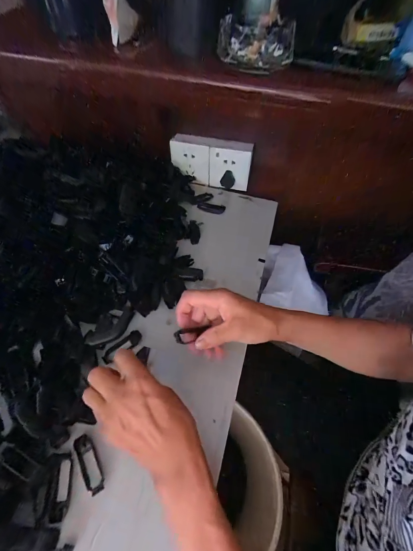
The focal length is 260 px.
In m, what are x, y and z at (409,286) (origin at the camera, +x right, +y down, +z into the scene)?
(0.318, 0.017, 0.414)

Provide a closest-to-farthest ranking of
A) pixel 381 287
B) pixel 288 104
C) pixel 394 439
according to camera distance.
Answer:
1. pixel 394 439
2. pixel 288 104
3. pixel 381 287

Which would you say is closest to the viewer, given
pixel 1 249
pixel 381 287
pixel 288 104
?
pixel 1 249

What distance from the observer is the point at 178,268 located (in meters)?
0.419

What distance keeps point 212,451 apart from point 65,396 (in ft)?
0.595

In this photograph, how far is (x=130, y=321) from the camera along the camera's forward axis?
38.1cm

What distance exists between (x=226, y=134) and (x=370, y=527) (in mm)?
632

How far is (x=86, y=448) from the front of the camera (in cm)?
28.8

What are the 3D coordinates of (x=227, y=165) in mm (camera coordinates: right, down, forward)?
(44, -228, 547)

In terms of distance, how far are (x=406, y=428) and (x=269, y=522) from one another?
0.303 m

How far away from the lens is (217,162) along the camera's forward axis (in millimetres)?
549

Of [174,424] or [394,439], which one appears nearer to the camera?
[174,424]

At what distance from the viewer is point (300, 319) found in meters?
0.313

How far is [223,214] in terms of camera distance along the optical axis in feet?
1.733

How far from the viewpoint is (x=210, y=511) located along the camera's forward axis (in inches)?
8.71

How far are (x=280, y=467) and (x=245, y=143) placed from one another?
611 millimetres

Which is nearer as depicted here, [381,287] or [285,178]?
[381,287]

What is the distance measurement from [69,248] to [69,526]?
0.303m

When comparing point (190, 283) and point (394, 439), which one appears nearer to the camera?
point (394, 439)

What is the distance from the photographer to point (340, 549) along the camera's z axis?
0.321 metres

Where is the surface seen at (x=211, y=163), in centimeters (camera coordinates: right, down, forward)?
(1.0, -23.5, 55.3)

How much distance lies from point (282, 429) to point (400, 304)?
0.297 meters

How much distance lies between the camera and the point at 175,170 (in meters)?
0.567
